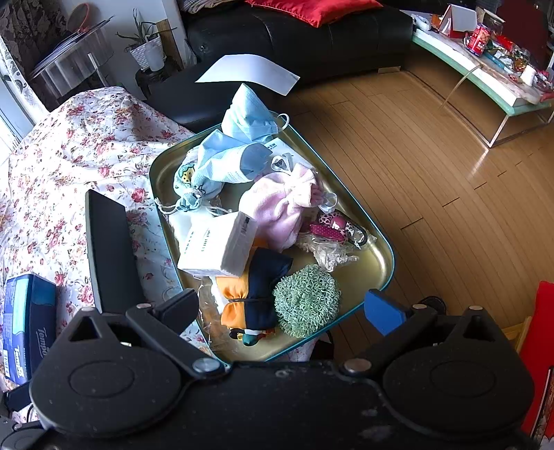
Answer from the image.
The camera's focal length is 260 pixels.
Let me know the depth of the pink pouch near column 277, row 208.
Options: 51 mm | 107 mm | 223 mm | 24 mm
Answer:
223 mm
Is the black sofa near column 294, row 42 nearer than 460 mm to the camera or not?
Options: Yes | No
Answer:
No
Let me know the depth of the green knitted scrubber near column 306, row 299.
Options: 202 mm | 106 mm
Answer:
202 mm
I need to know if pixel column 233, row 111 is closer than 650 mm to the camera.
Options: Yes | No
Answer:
Yes
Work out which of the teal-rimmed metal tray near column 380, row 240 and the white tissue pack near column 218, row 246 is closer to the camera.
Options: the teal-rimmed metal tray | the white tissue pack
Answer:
the white tissue pack
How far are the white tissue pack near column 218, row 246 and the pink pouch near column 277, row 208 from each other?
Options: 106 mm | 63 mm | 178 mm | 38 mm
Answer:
63 mm
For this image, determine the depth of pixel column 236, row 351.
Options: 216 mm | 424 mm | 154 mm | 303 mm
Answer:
216 mm
